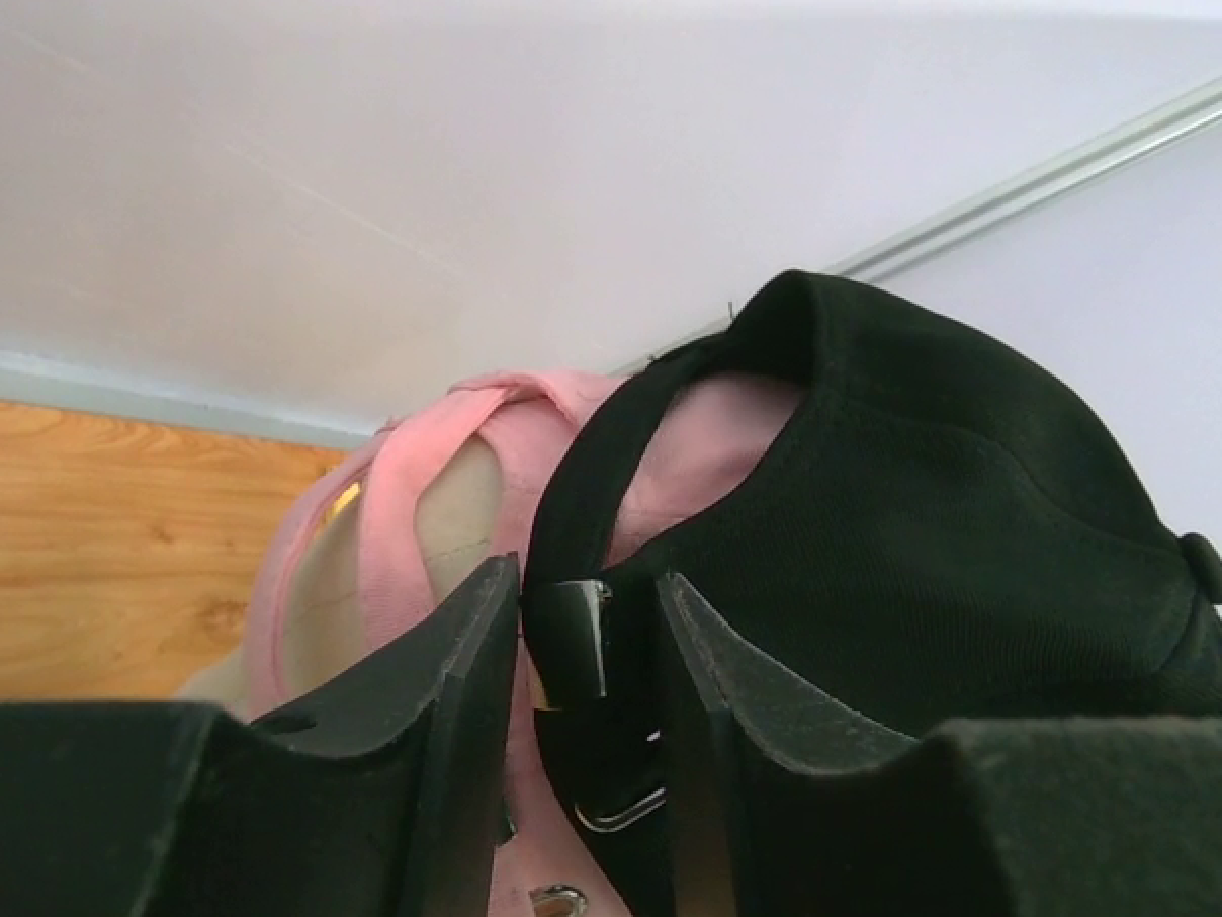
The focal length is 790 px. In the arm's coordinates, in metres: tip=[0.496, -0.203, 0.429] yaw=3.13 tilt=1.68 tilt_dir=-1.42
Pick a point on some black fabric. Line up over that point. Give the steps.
Black fabric: at (945, 545)
Going straight down, the gripper lands at: (583, 581)
Offset right in the image ~ 0.045 m
Offset up in the image ~ 0.016 m
Image right, in the arm's axes = (cos(yaw), sin(yaw)) = (cos(3.13), sin(3.13)) = (-1.000, 0.012)
Image up, in the arm's axes = (-sin(yaw), cos(yaw)) = (-0.012, -1.000)
Move = offset right * image right + offset up * image up = 0.045 * (-1.000, 0.012) + 0.016 * (-0.012, -1.000) = (-0.045, -0.015) m
New position = tip + move = (0.496, -0.203) + (-0.045, -0.015) = (0.451, -0.218) m
Length of the move = sqrt((-0.045)**2 + (-0.015)**2) = 0.047 m
Lined up before the move (within 0.02 m)? 0.047 >= 0.02, so no
